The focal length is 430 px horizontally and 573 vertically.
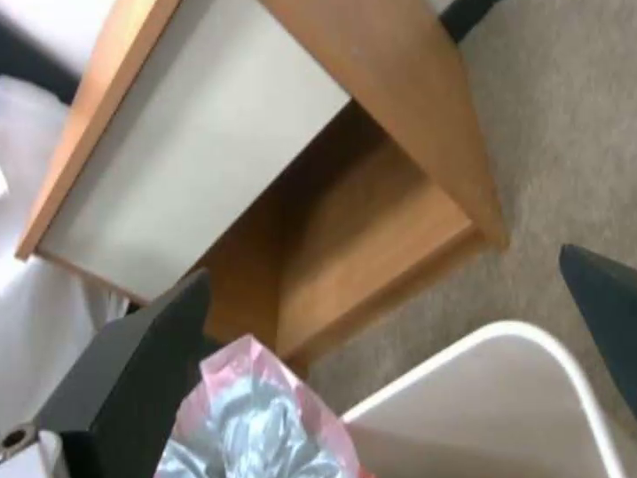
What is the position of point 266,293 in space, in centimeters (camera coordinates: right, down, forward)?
(-8.7, 7.0, 75.2)

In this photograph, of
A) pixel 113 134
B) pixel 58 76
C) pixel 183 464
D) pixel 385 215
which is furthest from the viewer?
pixel 58 76

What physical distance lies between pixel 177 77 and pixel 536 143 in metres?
0.461

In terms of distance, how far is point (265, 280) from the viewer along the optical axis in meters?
0.762

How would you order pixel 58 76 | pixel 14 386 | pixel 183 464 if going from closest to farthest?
pixel 183 464, pixel 14 386, pixel 58 76

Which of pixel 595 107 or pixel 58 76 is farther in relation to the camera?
pixel 58 76

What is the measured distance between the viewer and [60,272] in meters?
0.600

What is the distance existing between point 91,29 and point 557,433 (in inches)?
30.52

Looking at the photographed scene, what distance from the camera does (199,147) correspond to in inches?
16.73

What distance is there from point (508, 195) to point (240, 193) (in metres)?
0.362

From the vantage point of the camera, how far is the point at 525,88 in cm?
60.6

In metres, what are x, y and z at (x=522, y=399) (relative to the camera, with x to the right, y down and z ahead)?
(0.132, 0.078, 0.269)

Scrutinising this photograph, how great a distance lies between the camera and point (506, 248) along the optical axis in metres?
0.554

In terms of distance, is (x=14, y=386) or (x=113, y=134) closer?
(x=113, y=134)

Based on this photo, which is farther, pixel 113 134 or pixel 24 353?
pixel 24 353

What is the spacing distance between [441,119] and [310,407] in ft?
1.126

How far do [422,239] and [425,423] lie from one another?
1.004 feet

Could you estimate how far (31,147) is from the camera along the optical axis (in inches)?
25.84

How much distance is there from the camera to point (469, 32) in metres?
0.724

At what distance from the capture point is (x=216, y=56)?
0.361 m

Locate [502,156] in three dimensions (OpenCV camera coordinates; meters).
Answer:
(0.267, -0.089, 0.602)

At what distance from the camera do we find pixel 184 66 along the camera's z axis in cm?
36.6

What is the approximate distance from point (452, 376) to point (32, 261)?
0.558m
